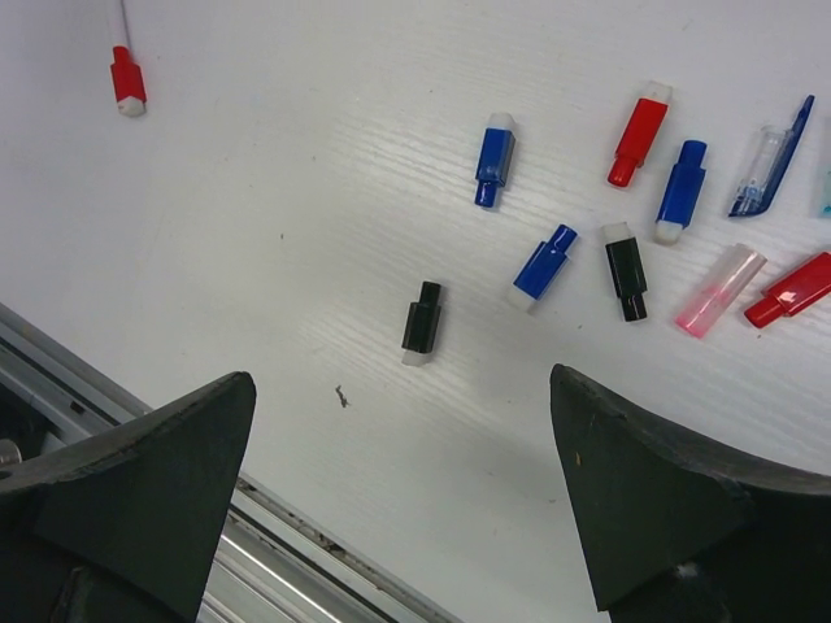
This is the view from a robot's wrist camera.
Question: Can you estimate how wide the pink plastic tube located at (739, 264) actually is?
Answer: roughly 1.4 centimetres

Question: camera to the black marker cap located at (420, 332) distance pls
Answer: roughly 23.7 centimetres

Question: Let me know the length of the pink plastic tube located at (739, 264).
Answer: roughly 3.9 centimetres

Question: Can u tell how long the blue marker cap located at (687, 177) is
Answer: roughly 4.1 centimetres

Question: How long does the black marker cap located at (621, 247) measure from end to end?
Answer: roughly 4.2 centimetres

